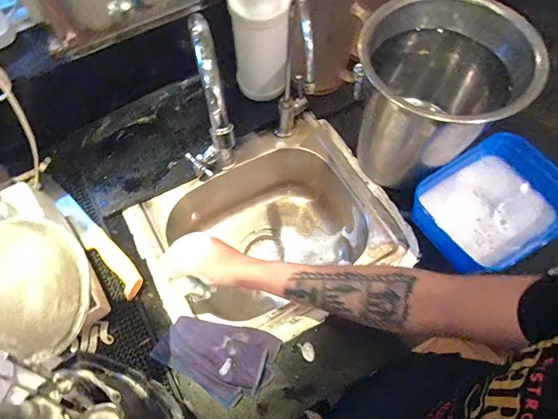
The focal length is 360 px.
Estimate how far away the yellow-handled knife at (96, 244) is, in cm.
58.2
